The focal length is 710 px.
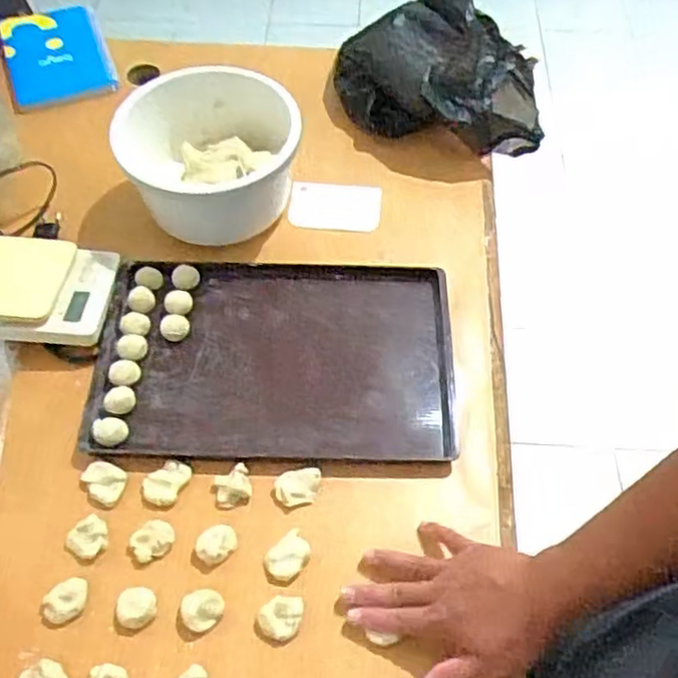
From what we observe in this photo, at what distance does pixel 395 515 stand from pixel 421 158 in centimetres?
48.4

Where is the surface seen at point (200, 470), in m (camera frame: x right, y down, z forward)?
(-0.137, 0.130, 0.697)

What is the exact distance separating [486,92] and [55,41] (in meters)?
0.664

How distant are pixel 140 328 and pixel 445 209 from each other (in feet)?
1.324

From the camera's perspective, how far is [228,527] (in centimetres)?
66.3

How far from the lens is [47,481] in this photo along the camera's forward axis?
68.6 cm

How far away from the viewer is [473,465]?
69.7 centimetres

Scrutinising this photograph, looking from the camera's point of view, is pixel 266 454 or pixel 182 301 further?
pixel 182 301

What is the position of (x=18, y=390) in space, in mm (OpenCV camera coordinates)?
(-328, 53, 723)

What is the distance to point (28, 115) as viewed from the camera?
1033mm

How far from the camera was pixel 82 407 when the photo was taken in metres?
0.732

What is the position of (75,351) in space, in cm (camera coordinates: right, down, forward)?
(-28.8, 1.4, 77.2)

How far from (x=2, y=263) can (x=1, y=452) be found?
20.9cm

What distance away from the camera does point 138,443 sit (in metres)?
0.712

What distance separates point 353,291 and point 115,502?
34.8 centimetres

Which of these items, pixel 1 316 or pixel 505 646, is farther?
pixel 1 316

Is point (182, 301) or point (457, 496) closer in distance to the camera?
point (457, 496)

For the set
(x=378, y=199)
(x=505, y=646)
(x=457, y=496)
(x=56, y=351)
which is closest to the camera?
(x=505, y=646)

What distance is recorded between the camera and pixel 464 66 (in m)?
0.874

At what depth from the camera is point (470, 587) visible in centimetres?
56.2

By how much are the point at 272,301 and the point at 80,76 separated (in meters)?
0.526

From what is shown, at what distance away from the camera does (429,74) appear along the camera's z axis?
34.81 inches

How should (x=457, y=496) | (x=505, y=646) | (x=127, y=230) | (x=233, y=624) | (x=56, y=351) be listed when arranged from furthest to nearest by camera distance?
1. (x=127, y=230)
2. (x=56, y=351)
3. (x=457, y=496)
4. (x=233, y=624)
5. (x=505, y=646)
